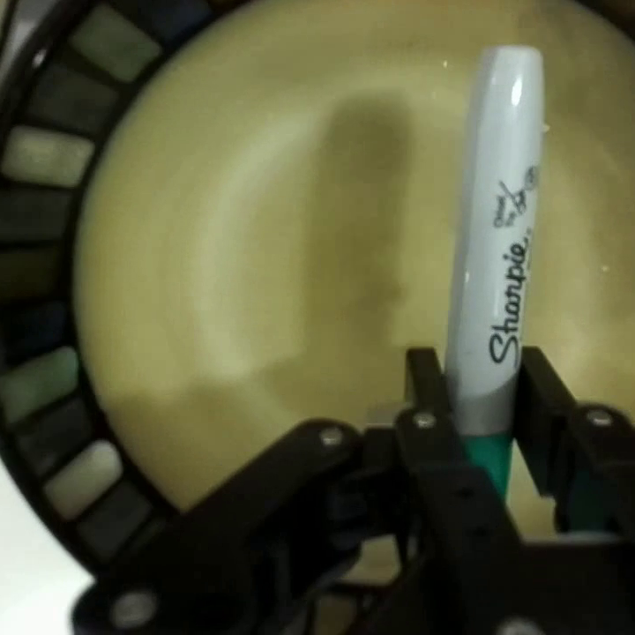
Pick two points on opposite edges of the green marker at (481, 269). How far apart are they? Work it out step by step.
Actual size: about 1.7 cm
Endpoints: (454, 267), (529, 274)
Size in the image = sqrt((529 - 454)^2 + (274 - 267)^2) = 75 px
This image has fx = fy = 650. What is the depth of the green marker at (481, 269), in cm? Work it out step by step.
Distance from the camera = focal length * actual size / size in the image = 650 * 1.7 / 75 = 14.7 cm
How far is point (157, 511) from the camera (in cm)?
16.3
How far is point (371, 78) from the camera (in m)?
0.160
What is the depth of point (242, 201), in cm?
16.9
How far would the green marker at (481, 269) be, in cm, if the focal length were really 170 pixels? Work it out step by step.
Distance from the camera = focal length * actual size / size in the image = 170 * 1.7 / 75 = 3.9 cm
